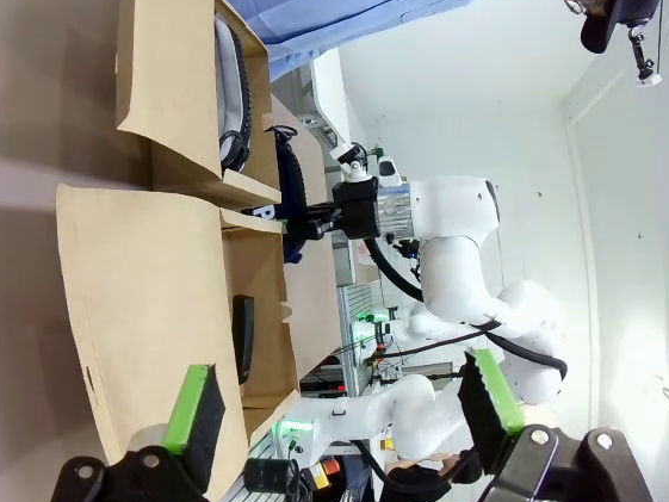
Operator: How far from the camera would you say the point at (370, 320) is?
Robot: ~2453 mm.
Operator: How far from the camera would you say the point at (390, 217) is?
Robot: ~626 mm.
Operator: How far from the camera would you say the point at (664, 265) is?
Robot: ~2062 mm.
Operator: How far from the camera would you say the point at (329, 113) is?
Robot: ~1496 mm.
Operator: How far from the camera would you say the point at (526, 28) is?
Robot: ~2397 mm.
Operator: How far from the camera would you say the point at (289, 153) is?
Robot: ~678 mm.
